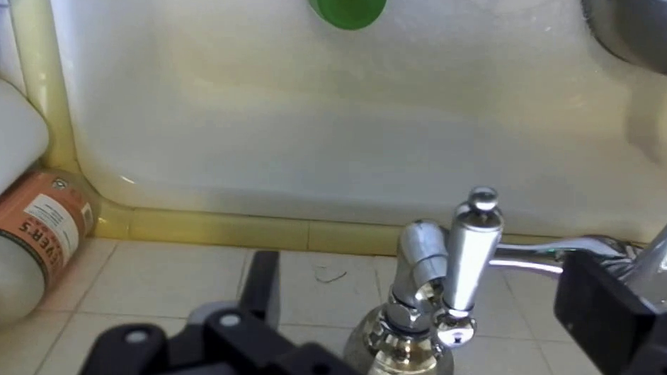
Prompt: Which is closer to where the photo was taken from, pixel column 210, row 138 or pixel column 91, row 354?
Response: pixel column 91, row 354

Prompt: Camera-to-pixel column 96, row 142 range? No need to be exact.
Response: 424 millimeters

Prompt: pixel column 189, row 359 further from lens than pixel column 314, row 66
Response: no

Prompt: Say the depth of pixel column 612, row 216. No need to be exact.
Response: 489 millimeters

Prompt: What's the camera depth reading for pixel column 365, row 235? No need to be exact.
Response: 456 millimeters

